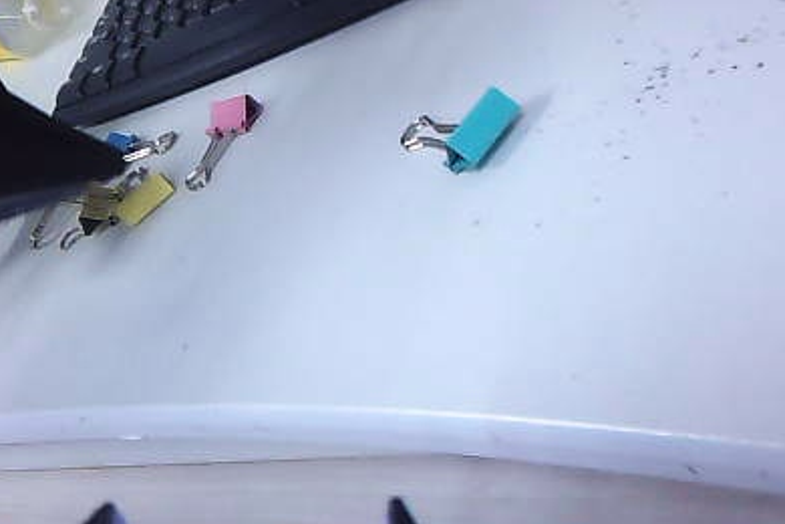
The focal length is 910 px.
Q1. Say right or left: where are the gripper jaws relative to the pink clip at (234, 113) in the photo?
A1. right

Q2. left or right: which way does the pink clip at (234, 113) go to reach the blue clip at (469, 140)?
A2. right

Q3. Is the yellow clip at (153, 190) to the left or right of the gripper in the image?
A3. left

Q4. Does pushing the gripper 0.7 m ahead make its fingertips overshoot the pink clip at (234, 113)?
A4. yes

